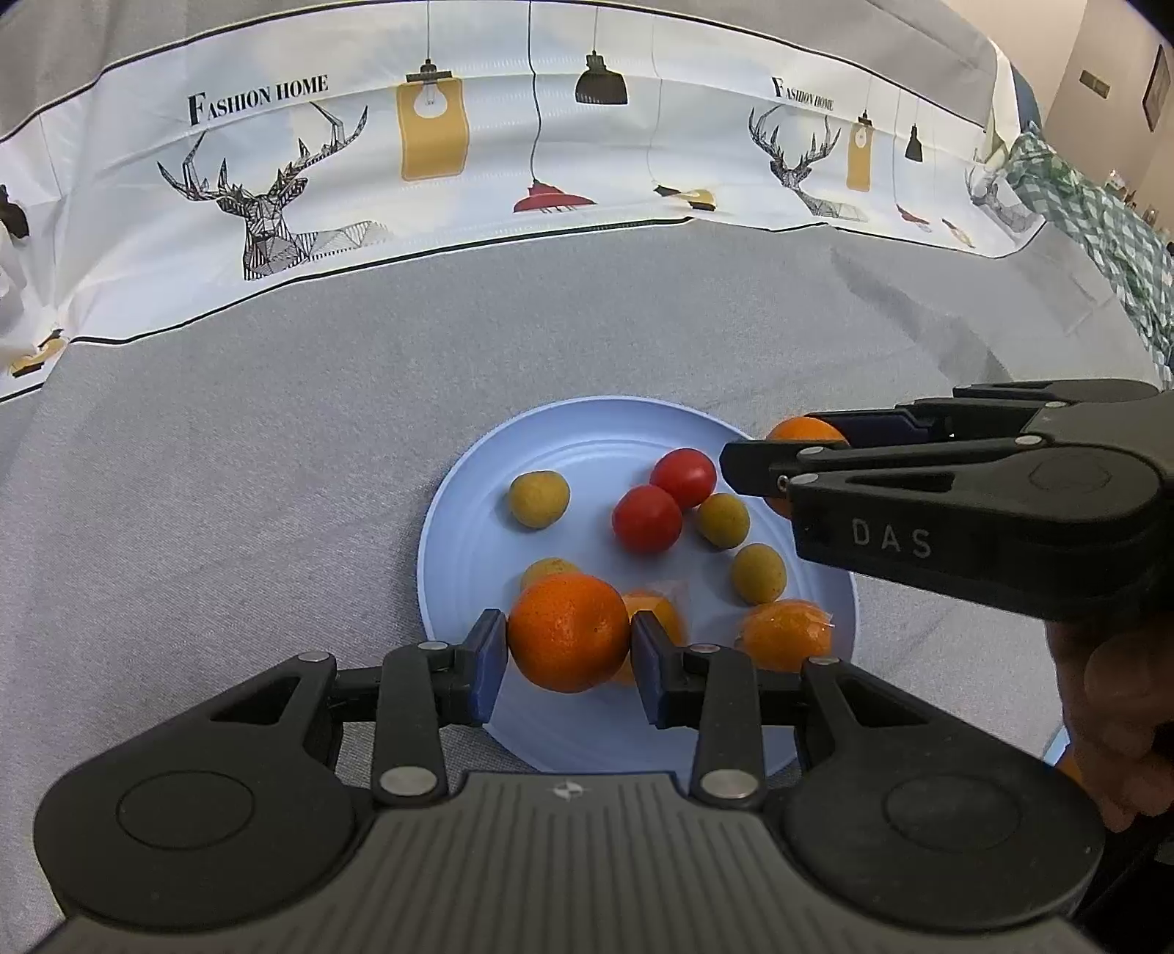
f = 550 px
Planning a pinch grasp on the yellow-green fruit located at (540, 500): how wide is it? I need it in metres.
0.030 metres
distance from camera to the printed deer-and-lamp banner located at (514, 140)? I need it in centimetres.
44.0 centimetres
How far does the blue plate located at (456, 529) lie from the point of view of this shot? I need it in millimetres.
239 millimetres
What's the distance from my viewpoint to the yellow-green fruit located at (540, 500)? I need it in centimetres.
24.8 centimetres
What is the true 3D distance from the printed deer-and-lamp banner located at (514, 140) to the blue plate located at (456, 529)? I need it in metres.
0.404 metres
